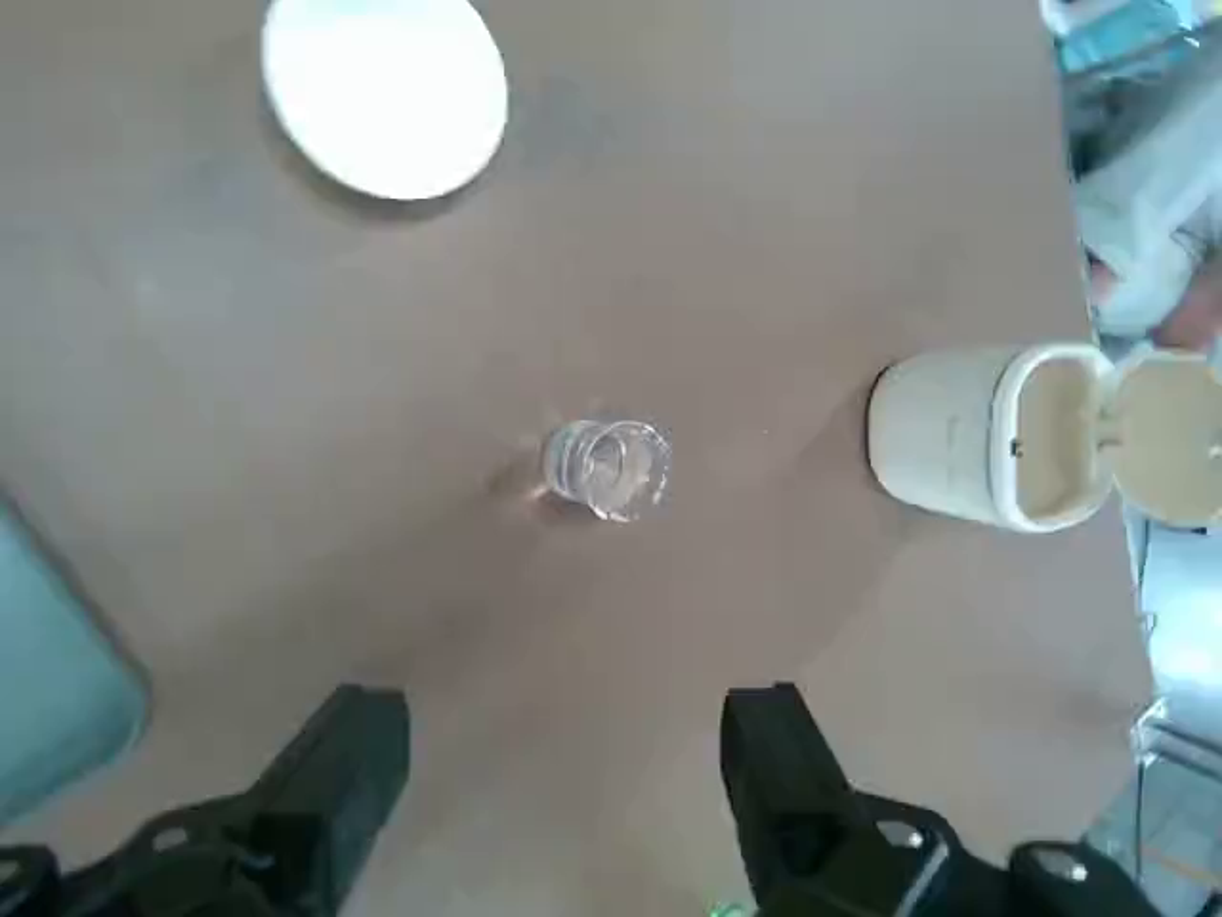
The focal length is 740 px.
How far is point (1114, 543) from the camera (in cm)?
79.4
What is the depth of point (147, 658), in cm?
39.3
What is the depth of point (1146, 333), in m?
1.155
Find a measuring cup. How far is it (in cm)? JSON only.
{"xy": [606, 469], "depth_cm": 50.2}
